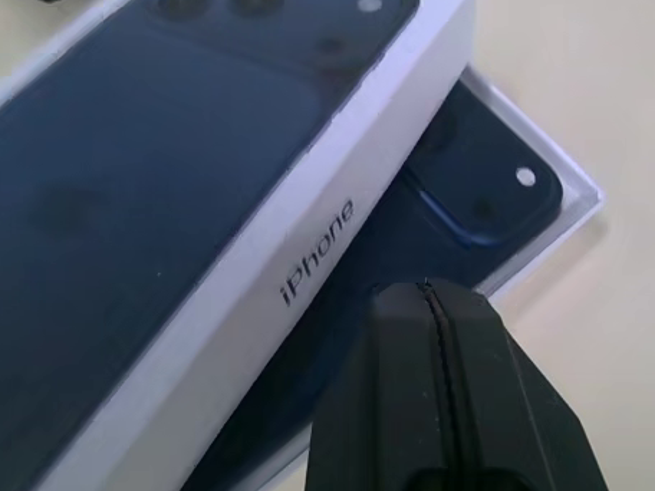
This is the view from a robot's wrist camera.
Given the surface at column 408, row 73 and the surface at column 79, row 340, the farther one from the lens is the surface at column 408, row 73.
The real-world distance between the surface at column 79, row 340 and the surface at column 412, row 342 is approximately 60 millimeters.
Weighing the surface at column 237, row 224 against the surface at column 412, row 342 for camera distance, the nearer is the surface at column 412, row 342.
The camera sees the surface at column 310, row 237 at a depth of 111 millimeters.
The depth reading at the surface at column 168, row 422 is 95 millimeters.
